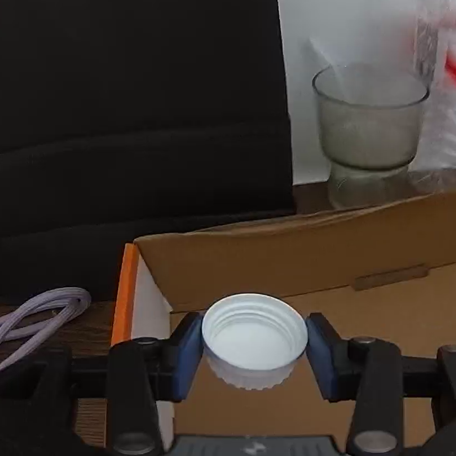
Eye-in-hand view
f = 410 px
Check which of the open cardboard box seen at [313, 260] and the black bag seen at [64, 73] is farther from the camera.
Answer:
open cardboard box
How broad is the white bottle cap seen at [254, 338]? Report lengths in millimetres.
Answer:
33
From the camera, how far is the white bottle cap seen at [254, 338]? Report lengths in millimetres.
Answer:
130
